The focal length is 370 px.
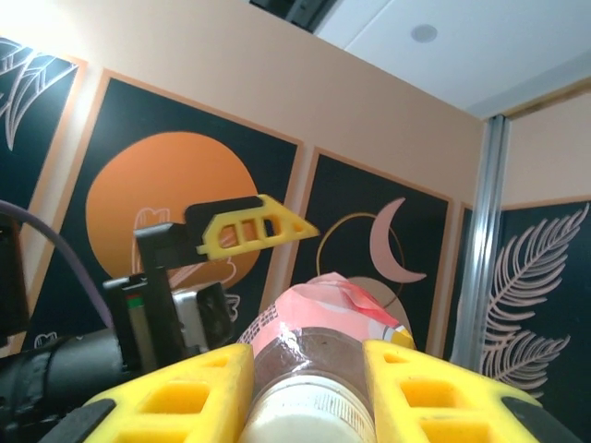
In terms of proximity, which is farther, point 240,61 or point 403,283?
point 403,283

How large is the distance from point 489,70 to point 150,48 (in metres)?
2.180

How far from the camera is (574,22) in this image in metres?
1.712

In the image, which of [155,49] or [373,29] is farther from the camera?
[373,29]

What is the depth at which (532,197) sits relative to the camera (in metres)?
0.701

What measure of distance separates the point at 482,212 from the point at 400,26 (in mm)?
1632

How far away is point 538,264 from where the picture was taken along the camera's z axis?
2.157 feet

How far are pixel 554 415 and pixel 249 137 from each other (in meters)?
0.661

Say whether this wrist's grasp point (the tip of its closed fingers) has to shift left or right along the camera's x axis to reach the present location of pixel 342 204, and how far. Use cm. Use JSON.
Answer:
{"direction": "right", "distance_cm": 8.3}

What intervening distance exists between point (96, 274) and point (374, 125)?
0.536m

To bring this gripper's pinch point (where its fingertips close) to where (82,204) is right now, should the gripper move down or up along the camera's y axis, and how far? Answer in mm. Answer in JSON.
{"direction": "up", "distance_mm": 64}

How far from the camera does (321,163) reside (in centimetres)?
65.0

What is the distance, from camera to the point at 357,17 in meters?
2.023

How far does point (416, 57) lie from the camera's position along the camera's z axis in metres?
2.178

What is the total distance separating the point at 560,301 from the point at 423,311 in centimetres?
22.5

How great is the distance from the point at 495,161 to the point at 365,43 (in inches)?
66.91

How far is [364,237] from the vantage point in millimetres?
675

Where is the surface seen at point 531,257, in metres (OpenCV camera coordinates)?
(0.440, 0.061, 0.673)

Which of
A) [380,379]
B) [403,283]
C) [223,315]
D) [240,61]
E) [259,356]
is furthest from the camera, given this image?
[403,283]

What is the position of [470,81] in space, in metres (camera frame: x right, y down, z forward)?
(1.094, -0.898, 2.259)

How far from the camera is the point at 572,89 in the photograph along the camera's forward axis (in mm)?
2031

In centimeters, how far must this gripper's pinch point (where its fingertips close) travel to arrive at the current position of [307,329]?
0.8

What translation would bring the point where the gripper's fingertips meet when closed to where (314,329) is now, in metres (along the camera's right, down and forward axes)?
(0.003, -0.007, 0.004)

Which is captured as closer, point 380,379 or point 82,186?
point 380,379

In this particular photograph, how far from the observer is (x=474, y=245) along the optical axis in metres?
0.759

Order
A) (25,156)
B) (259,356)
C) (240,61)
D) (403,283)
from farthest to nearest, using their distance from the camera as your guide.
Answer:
(403,283) > (240,61) > (25,156) > (259,356)

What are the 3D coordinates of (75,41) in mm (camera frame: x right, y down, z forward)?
(-315, -264, 518)
